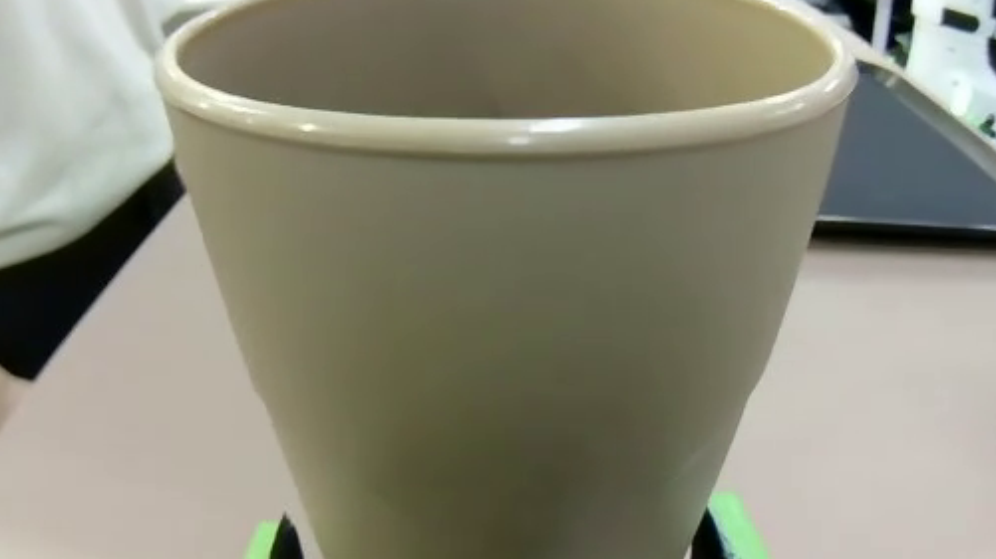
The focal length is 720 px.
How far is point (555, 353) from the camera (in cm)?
6.6
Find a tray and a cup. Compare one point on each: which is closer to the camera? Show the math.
Tray: at (915, 174), depth: about 41.6 cm
Cup: at (507, 195), depth: about 5.8 cm
Comparison: 5.8 < 41.6
Closer: cup
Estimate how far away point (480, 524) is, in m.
0.080
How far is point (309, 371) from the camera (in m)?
0.073
